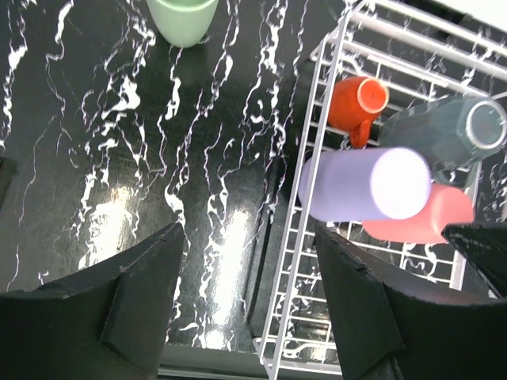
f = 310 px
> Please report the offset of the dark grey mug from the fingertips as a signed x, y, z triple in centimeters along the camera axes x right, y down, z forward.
(19.7, -7.9, 14.8)
